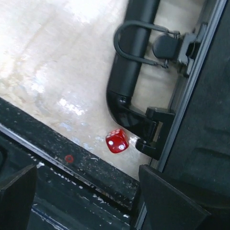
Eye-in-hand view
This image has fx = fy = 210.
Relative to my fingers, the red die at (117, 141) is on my right.
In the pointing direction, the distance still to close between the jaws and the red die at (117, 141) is 45 mm.
